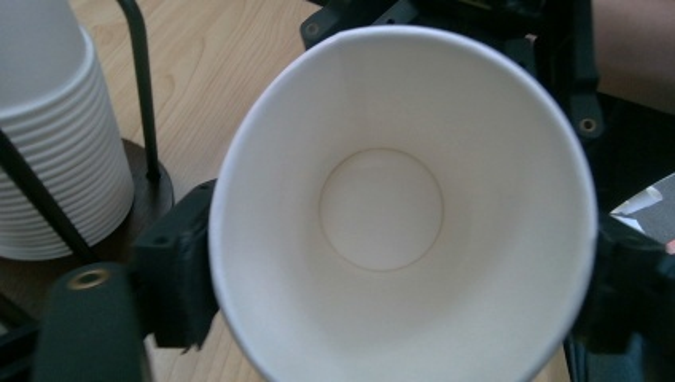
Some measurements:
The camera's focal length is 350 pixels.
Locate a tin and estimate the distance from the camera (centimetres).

not found

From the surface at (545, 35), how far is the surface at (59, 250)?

about 22.9 centimeters

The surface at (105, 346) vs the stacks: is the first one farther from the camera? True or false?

false

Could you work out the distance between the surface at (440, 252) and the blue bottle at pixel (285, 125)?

not visible

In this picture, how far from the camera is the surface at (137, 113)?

about 25.7 centimeters

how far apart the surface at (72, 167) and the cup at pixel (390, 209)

about 13.3 centimeters

